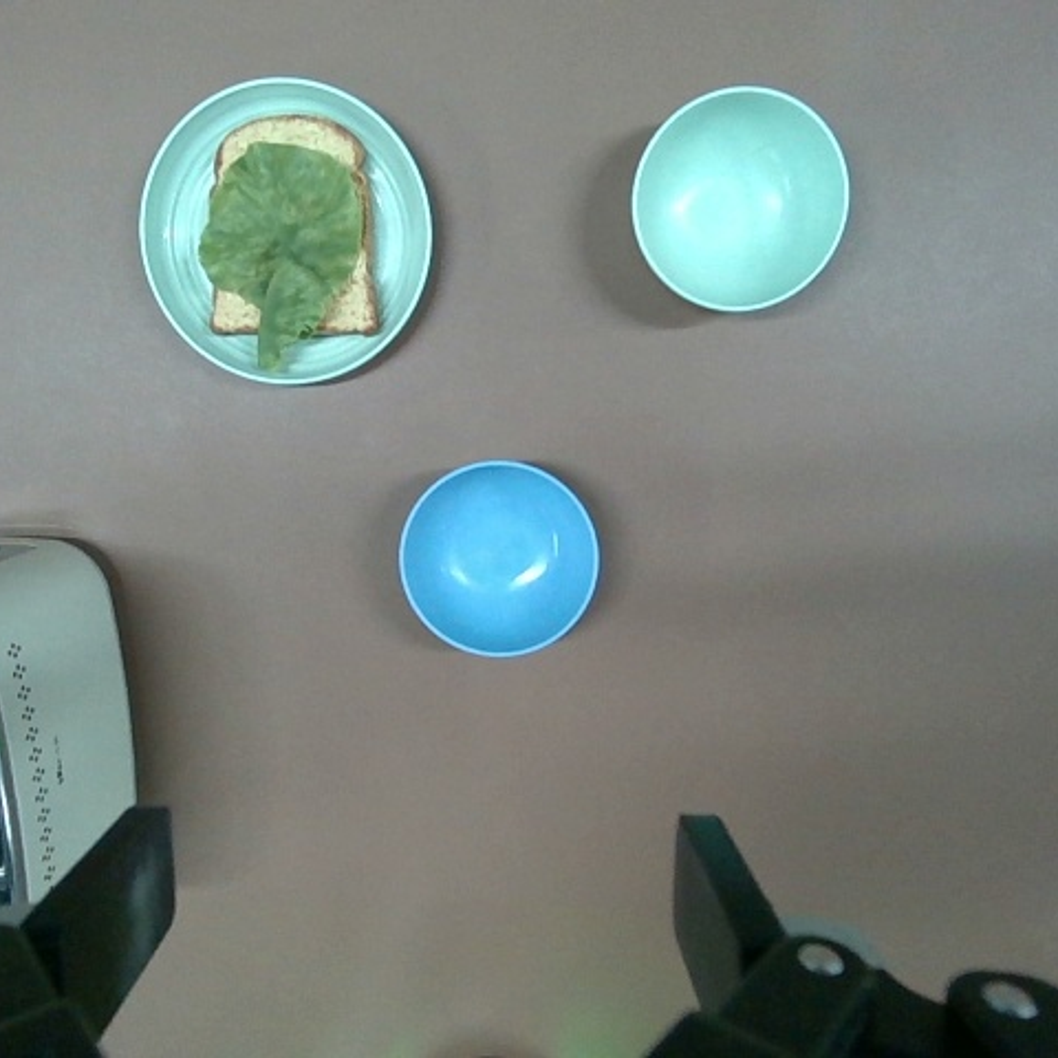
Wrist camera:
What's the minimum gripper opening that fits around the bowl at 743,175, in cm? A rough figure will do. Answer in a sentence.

The bowl at 743,175 is approximately 14 cm in width.

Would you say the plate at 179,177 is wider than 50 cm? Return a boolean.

False

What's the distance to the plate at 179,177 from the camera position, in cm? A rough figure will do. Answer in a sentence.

From the viewpoint of this photo, the plate at 179,177 is 58 cm away.

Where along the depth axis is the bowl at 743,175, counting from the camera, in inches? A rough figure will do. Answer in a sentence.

The bowl at 743,175 appears at a camera distance of 22 in.

